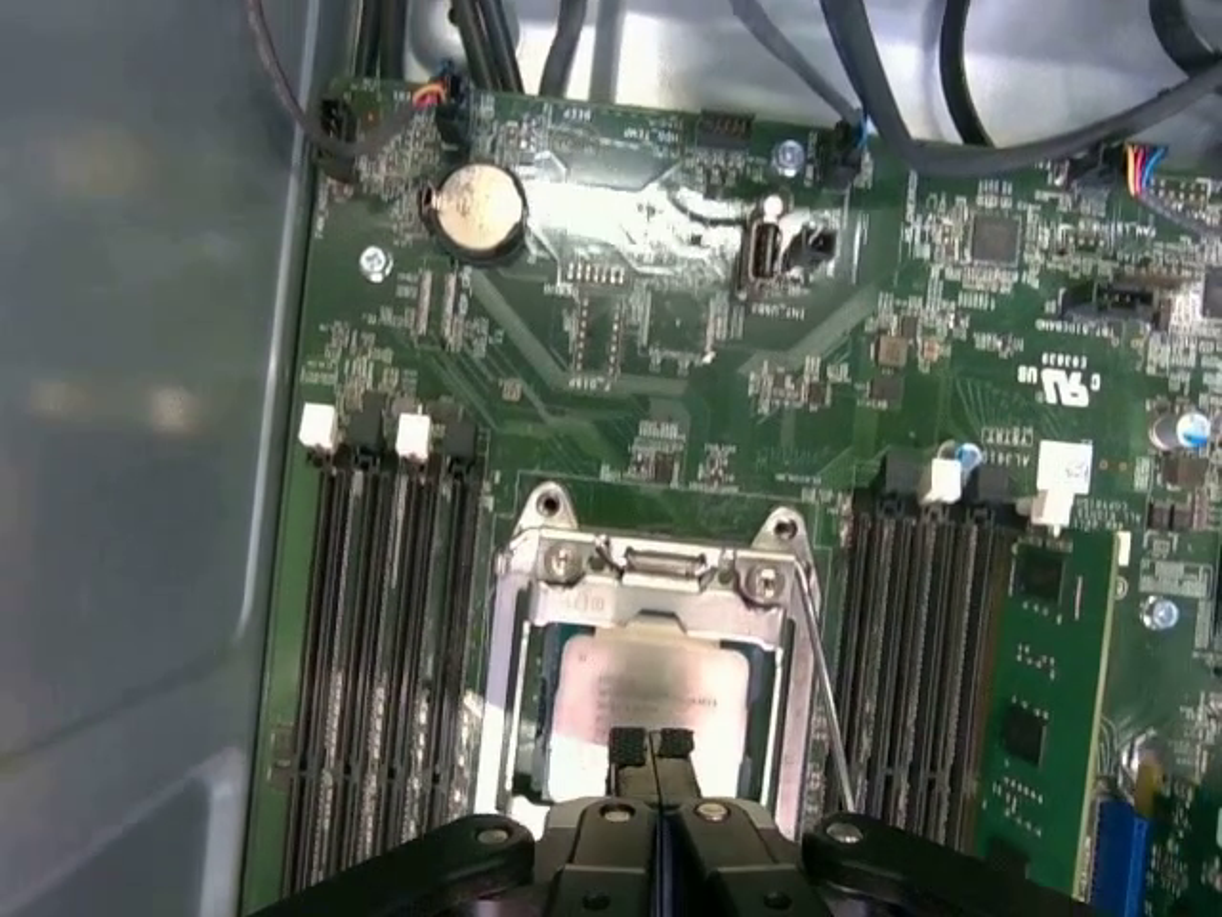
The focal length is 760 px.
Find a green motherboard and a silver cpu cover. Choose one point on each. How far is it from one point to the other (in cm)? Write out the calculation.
Green motherboard: at (739, 319), depth: about 17.9 cm
Silver cpu cover: at (659, 631), depth: about 17.1 cm
Gap in the image plane: about 7.4 cm
Depth gap = 17.9 - 17.1 = 0.8 cm
Total distance = sqrt(gap in the image plane^2 + depth gap^2) = sqrt(7.4^2 + 0.8^2) = 7.4 cm
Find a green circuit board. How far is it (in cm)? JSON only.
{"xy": [613, 363], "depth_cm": 17.8}
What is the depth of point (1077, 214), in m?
0.181
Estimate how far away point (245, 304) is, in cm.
15.6
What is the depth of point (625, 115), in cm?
17.9
